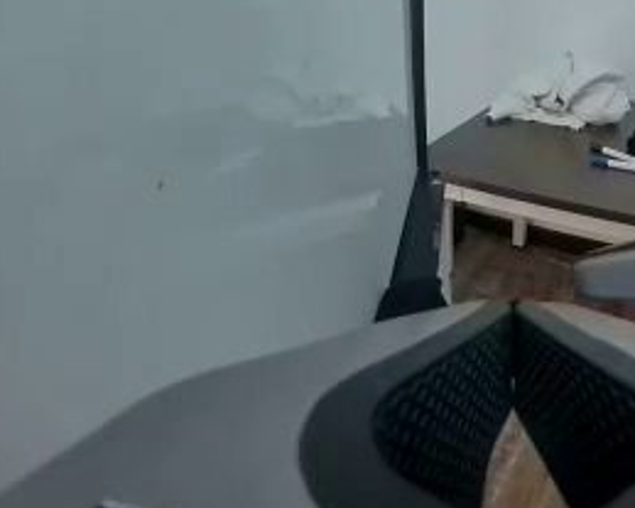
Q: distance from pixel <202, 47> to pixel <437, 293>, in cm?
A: 27.5 centimeters
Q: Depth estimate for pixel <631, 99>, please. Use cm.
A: 85.7 centimeters
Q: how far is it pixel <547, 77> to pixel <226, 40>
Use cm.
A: 102.6 centimeters
